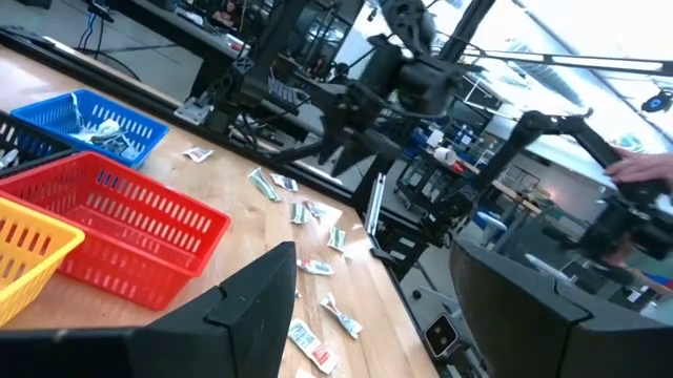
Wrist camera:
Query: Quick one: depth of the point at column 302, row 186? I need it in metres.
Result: 0.759 m.
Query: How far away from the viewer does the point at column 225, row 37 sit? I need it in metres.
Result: 1.163 m.
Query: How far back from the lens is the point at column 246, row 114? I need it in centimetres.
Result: 71.6 cm.
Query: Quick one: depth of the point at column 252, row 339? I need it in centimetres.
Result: 6.9 cm.
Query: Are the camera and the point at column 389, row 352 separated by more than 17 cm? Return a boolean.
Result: True
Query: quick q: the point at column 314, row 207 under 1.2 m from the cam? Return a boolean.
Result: True
